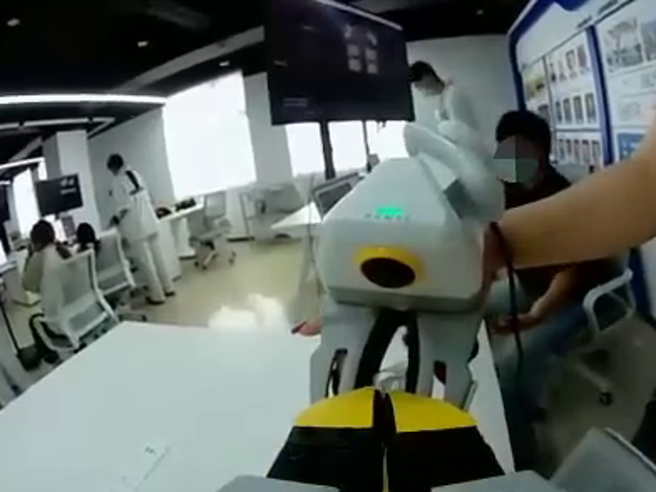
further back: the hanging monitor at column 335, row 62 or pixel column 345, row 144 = pixel column 345, row 144
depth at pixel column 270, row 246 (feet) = 17
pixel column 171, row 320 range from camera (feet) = 10
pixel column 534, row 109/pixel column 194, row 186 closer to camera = pixel column 534, row 109
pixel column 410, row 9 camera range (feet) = 11
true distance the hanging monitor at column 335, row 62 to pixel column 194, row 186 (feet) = 17
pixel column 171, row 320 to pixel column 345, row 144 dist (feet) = 10
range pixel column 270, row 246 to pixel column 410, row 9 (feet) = 12
